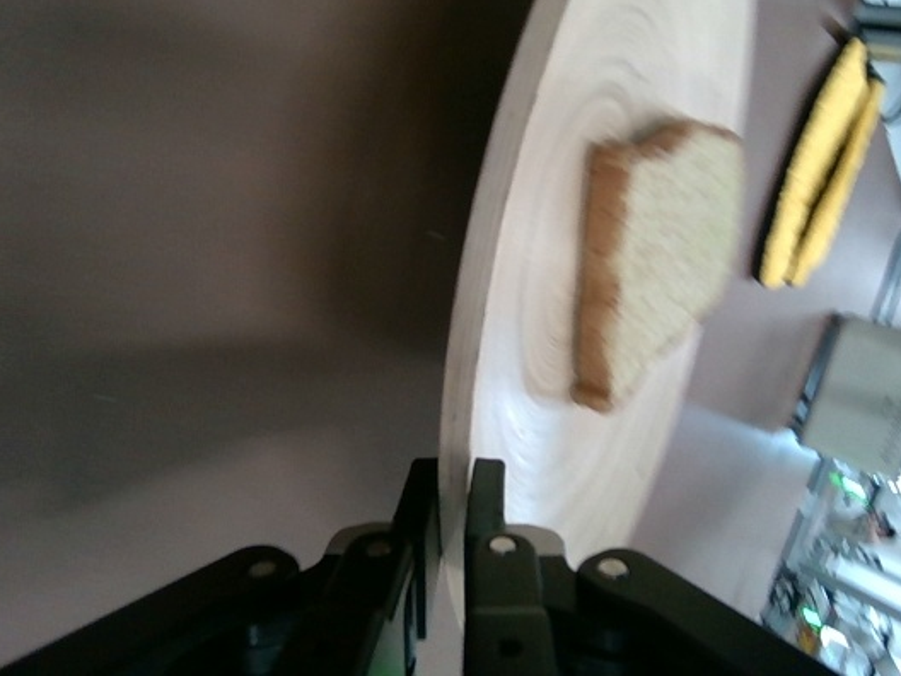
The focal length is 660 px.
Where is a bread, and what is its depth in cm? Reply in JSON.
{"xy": [664, 193], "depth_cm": 25.2}
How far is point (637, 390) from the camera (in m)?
0.330
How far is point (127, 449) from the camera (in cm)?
16.7
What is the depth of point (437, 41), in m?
0.211
